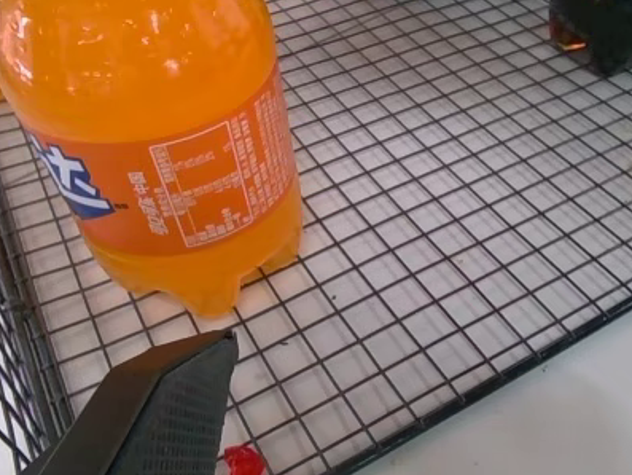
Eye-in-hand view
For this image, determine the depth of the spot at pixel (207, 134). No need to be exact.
~15 cm

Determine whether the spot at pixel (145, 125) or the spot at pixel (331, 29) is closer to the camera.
the spot at pixel (145, 125)

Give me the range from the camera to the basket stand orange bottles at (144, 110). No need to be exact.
~14 cm

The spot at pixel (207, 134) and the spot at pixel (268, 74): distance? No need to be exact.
~2 cm

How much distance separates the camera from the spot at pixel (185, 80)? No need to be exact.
~14 cm

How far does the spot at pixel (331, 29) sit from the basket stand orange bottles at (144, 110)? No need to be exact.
~18 cm

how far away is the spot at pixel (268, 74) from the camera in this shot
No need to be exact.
~16 cm

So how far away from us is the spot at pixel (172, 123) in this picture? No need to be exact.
~15 cm

